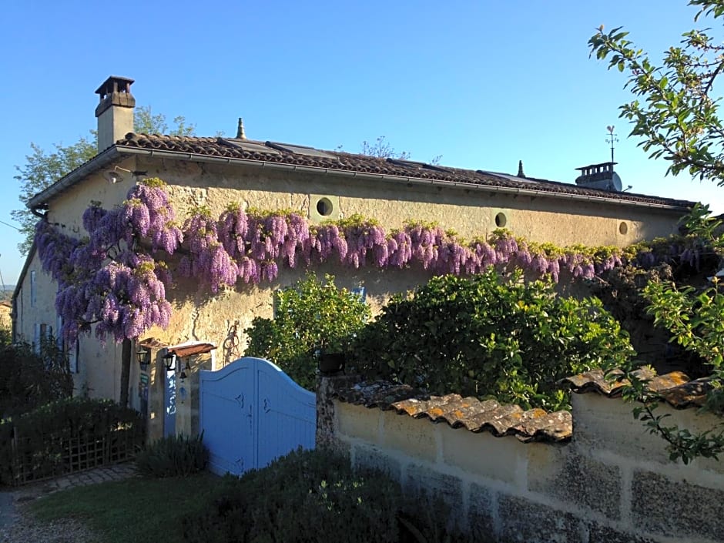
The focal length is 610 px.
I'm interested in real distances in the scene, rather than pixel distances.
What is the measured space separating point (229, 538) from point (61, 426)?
4762 mm

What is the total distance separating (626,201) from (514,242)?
4.10 metres

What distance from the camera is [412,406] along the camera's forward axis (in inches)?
171

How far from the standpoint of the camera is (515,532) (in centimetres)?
361

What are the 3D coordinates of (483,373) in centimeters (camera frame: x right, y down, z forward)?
(98, 82, 489)

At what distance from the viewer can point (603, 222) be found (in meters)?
14.7

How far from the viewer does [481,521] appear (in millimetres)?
3809

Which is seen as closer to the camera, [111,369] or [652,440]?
[652,440]

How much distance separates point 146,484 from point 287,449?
2.15 m

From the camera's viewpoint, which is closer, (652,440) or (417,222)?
(652,440)

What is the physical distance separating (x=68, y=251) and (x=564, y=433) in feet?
31.4

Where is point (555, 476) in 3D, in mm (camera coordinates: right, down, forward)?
(1086, 1148, 3402)

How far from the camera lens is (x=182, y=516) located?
452cm

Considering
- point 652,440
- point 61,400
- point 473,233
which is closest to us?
point 652,440

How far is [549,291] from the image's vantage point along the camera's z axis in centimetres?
552

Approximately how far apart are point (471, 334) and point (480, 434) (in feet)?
3.84

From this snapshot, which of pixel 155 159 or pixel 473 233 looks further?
pixel 473 233

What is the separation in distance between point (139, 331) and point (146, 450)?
1689 mm

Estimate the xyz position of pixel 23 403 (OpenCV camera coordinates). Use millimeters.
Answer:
(-5876, 2286, 10539)

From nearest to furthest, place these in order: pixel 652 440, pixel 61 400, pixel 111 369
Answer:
pixel 652 440, pixel 61 400, pixel 111 369

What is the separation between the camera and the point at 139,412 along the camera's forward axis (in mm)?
8664

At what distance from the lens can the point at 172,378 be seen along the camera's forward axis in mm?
8195

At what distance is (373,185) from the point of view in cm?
1108
